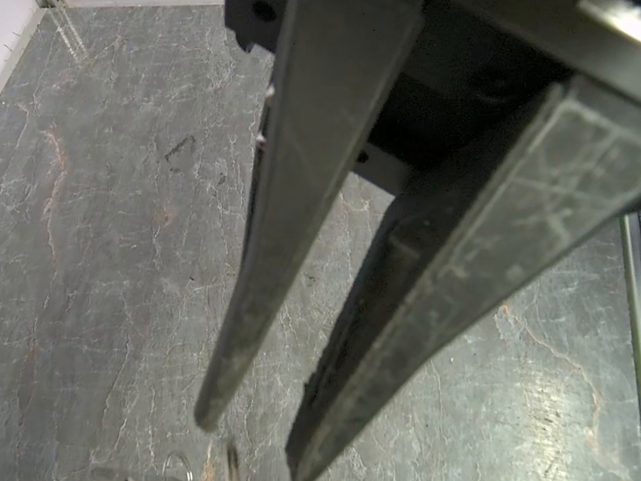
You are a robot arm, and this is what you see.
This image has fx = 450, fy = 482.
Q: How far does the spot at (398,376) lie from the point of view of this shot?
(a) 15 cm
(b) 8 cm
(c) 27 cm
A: (b)
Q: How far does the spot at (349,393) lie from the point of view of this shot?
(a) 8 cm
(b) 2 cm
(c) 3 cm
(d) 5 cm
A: (a)
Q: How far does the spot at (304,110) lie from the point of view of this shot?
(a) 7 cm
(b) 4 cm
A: (a)
